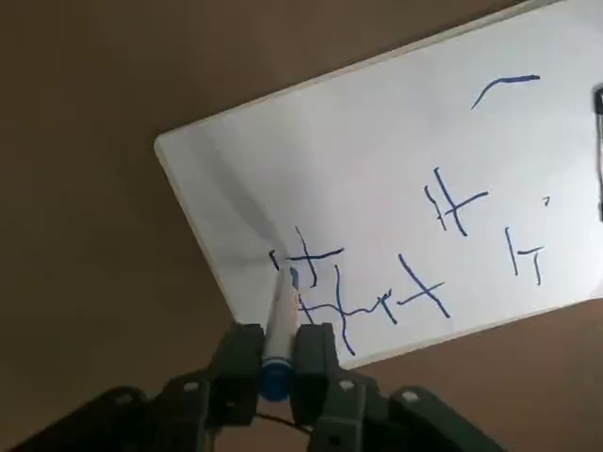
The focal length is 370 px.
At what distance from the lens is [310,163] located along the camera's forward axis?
0.245 m

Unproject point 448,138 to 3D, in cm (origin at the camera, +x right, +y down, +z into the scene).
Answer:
(9.6, -6.0, 24.0)

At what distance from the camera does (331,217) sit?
0.846 ft

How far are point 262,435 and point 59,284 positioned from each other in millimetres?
212

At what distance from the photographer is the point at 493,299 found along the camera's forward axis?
0.281 metres

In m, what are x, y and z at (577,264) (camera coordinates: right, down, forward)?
(0.205, 0.026, 0.272)

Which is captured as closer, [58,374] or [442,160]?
[442,160]

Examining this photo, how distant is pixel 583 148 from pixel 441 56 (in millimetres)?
117

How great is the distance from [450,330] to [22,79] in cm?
34.7

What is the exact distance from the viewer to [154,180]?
9.78 inches

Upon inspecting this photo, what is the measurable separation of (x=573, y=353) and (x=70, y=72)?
42.8cm

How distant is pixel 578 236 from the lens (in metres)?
0.264

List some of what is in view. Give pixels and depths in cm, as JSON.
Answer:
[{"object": "blue pen", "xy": [278, 326], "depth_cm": 14.6}]

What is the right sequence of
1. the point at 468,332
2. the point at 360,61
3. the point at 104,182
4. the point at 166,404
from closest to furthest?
the point at 166,404, the point at 360,61, the point at 104,182, the point at 468,332

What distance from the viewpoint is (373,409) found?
0.325 ft

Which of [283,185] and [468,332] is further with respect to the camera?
[468,332]

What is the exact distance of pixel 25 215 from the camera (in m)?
0.255

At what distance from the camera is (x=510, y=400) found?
1.038ft
